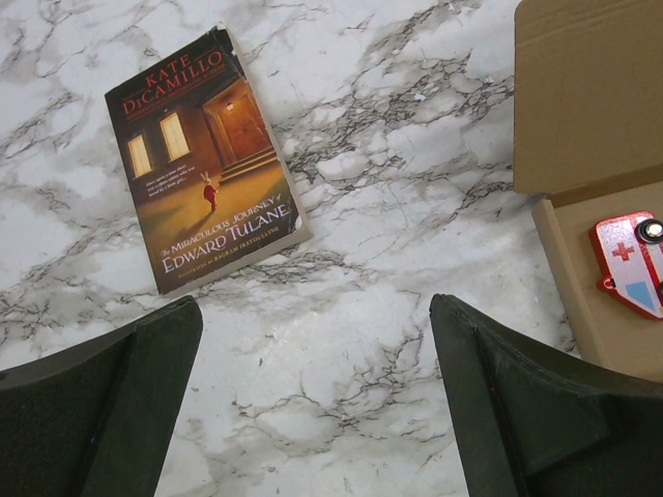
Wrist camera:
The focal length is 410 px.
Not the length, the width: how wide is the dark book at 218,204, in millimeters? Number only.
129
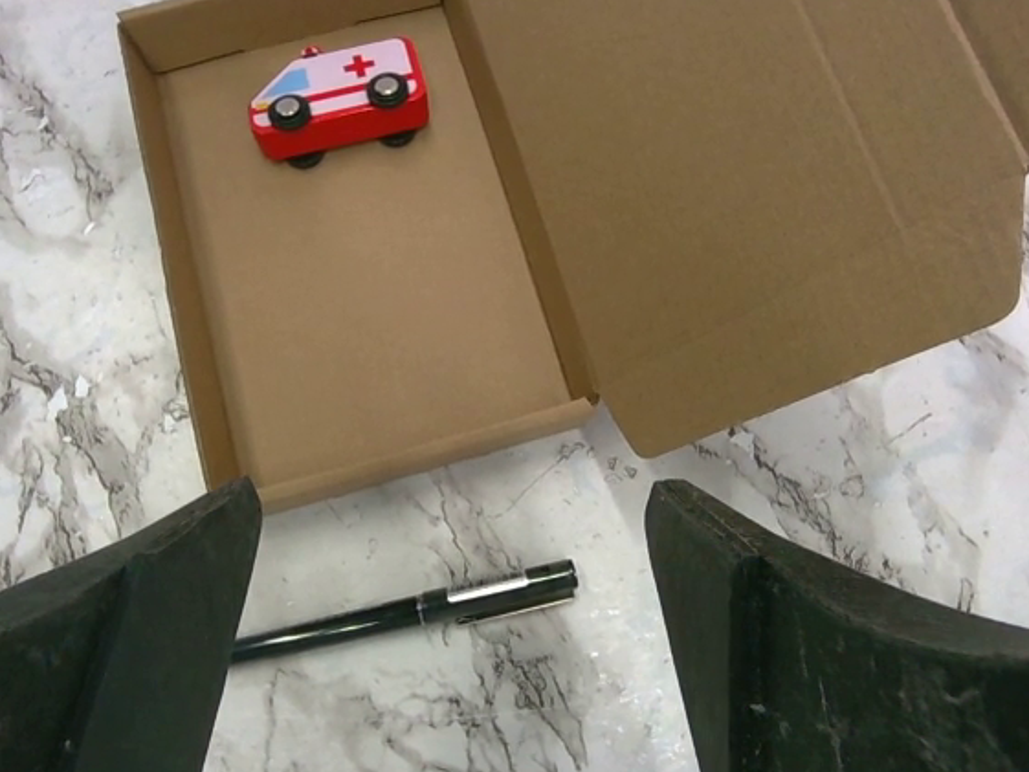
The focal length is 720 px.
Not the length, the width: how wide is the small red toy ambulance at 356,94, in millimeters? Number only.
38
